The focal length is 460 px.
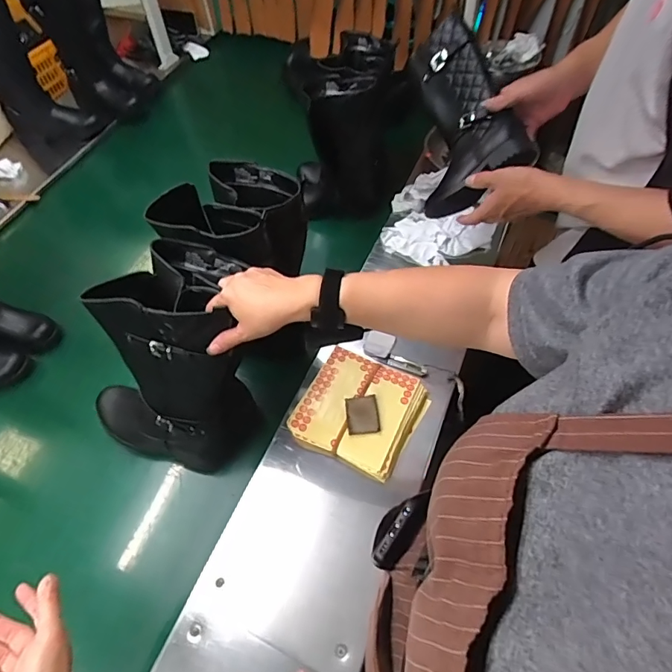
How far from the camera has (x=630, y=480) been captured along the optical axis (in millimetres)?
226

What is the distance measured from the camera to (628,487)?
226 millimetres

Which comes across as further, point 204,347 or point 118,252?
point 118,252

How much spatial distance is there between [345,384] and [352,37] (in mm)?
746

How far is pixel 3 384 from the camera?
2.764 ft

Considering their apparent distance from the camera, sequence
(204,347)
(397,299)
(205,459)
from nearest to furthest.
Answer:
1. (397,299)
2. (204,347)
3. (205,459)

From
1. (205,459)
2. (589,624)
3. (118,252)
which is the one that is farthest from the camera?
(118,252)

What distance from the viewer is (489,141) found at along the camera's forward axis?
0.76 meters

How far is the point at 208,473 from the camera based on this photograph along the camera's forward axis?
2.501 ft

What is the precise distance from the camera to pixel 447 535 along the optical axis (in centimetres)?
29.3

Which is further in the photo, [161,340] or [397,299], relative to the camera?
[161,340]

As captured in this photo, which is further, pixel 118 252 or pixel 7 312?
pixel 118 252

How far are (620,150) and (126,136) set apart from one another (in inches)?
47.19

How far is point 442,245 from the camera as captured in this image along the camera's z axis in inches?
38.01

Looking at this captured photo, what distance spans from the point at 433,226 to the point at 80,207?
2.948ft

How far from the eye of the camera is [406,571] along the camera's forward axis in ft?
1.47

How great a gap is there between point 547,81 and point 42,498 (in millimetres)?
1119

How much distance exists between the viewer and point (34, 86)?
1.09 m

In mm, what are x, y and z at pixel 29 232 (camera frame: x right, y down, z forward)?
(-787, -267, 1140)

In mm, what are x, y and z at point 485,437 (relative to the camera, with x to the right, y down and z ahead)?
(99, 68, 312)

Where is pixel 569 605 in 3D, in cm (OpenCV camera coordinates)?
(10.7, 12.3, 21.8)

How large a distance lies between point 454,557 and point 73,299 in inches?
51.05

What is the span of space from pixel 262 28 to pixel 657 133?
4.138ft
